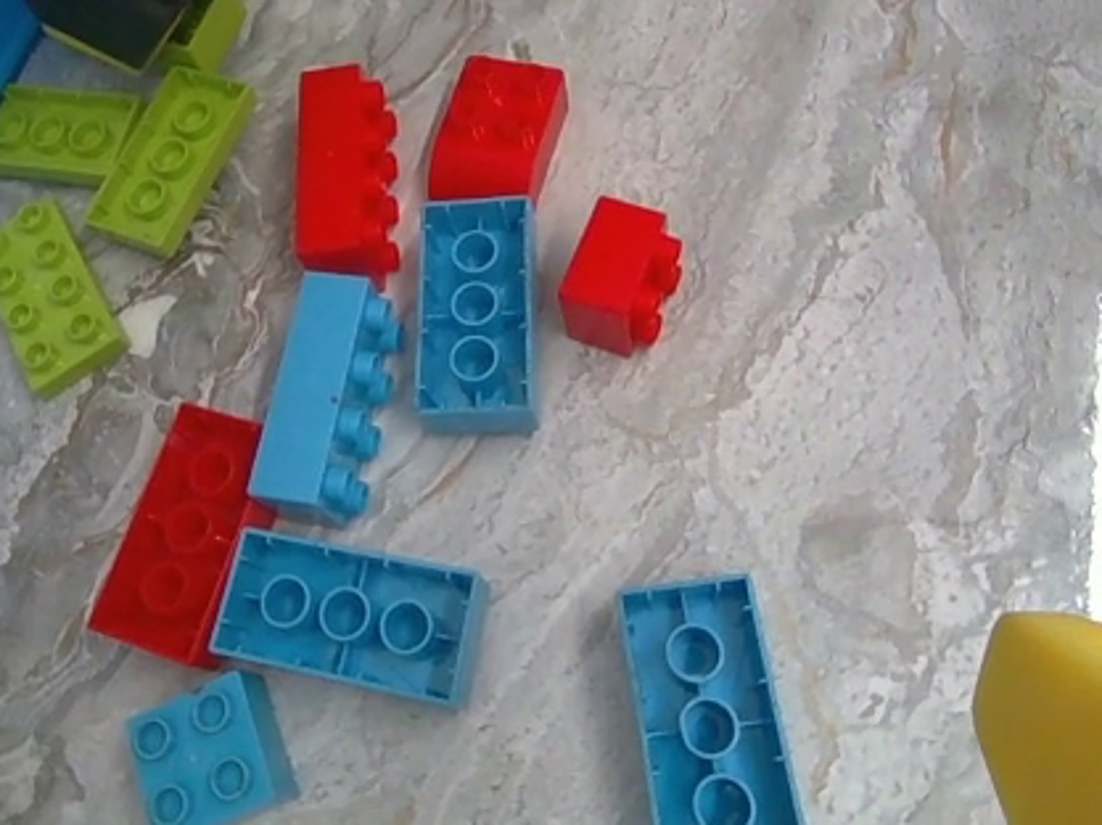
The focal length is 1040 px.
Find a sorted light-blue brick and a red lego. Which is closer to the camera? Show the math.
Sorted light-blue brick: pixel (714, 752), depth: about 23.1 cm
Red lego: pixel (162, 588), depth: about 27.1 cm
Compare the depths: 23.1 < 27.1
Closer: sorted light-blue brick
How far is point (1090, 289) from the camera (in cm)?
27.6
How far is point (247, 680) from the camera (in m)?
0.260
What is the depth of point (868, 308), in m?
0.286
